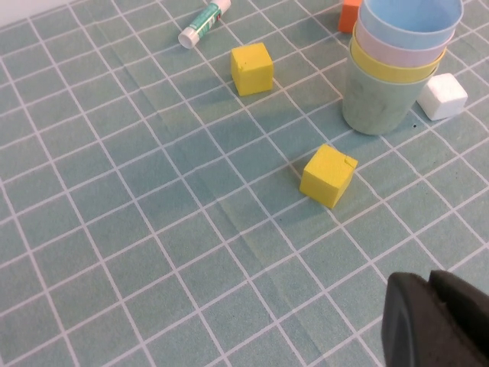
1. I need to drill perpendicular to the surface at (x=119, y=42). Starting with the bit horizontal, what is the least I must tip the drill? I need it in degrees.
90 degrees.
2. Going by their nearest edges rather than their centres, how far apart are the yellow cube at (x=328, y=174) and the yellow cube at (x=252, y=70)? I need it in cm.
10.2 centimeters.
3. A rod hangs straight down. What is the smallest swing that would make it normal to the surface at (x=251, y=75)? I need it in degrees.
89 degrees.
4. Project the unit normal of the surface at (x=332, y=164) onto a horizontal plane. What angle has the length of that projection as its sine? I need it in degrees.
1 degree.
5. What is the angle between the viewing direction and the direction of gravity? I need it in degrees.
32 degrees.
